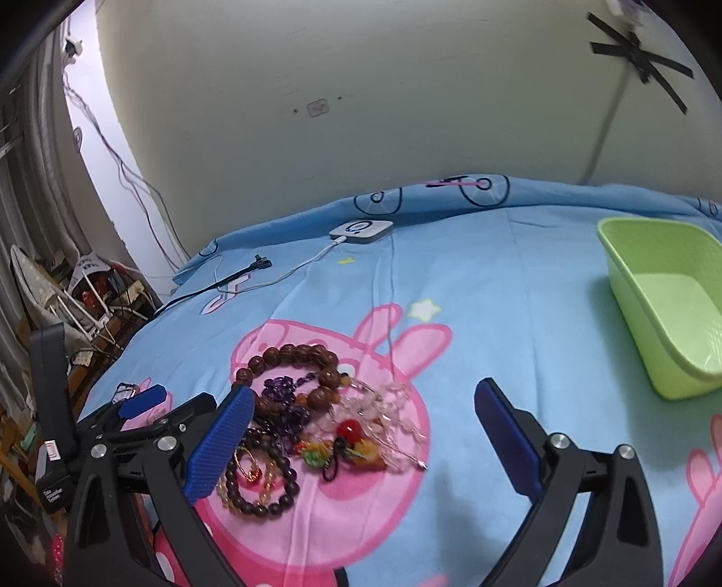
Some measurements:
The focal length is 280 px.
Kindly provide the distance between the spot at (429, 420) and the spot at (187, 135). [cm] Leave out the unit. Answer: 65
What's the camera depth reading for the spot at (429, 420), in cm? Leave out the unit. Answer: 16
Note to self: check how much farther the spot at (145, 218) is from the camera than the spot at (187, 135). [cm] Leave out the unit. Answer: 15
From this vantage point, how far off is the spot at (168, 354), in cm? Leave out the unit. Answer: 33
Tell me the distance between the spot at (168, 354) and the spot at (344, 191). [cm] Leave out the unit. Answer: 37
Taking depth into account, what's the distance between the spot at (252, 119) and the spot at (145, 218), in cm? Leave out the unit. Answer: 46
